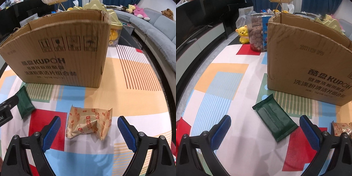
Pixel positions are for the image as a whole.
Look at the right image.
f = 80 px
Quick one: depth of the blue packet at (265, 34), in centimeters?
22

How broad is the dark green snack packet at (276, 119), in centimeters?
5

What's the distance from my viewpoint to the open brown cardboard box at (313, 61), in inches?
4

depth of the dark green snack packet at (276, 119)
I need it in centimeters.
16

